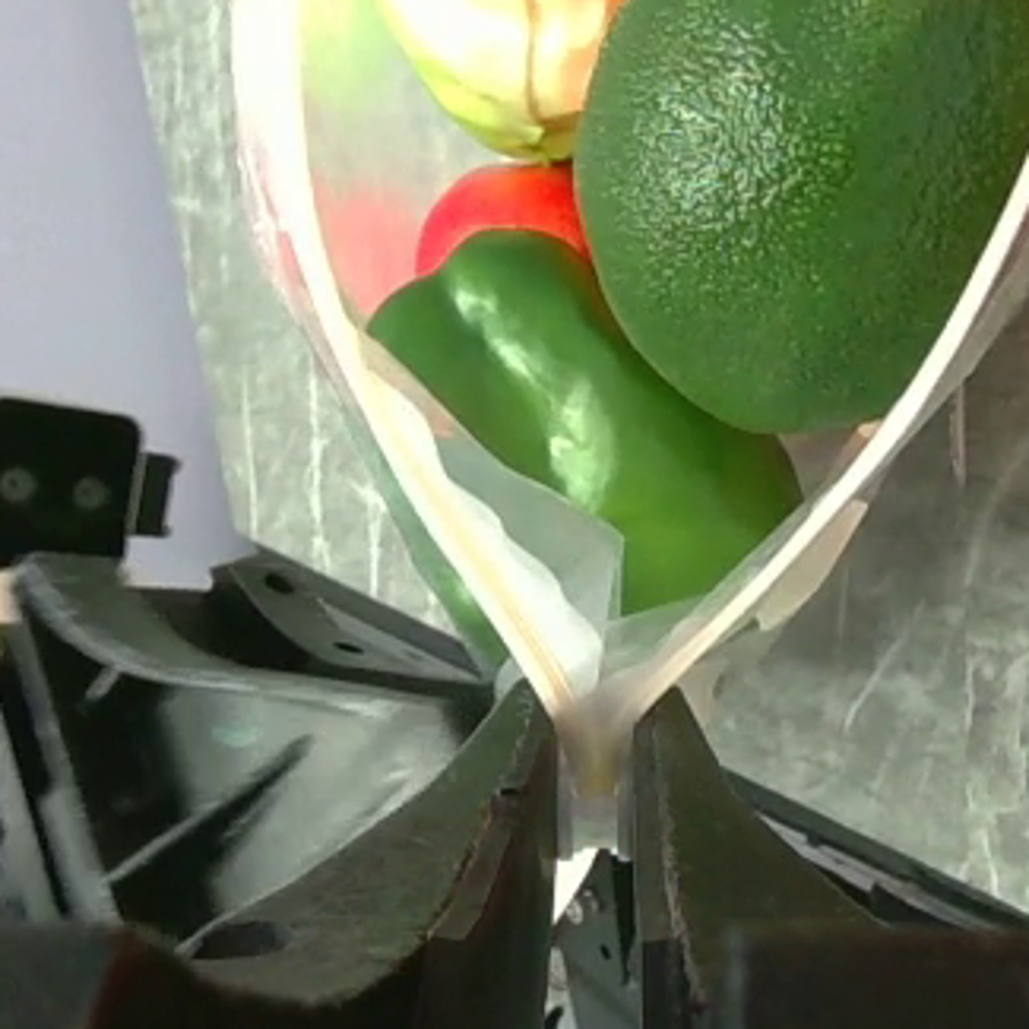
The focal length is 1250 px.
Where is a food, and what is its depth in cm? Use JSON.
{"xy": [508, 330], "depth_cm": 19.0}
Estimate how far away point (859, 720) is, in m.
0.331
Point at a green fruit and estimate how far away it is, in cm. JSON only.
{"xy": [831, 61], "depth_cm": 15.0}
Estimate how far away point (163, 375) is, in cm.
68.2
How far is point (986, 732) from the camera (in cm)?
29.6
